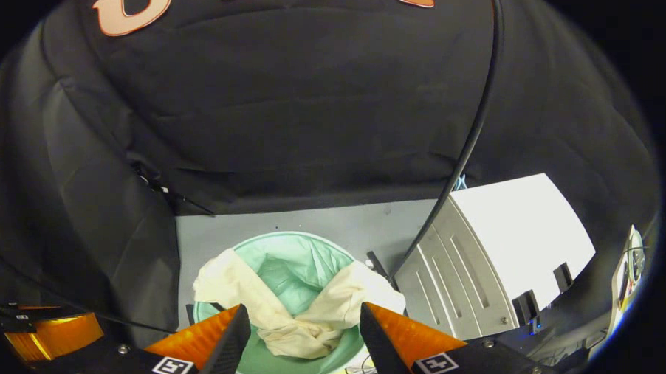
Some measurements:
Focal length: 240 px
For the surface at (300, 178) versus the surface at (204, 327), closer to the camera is the surface at (204, 327).
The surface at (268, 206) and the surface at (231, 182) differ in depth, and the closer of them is the surface at (231, 182).
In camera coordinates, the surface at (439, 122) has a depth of 88.6 cm.
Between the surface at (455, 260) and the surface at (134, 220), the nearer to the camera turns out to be the surface at (455, 260).
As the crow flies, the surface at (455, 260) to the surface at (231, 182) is 88.6 cm.
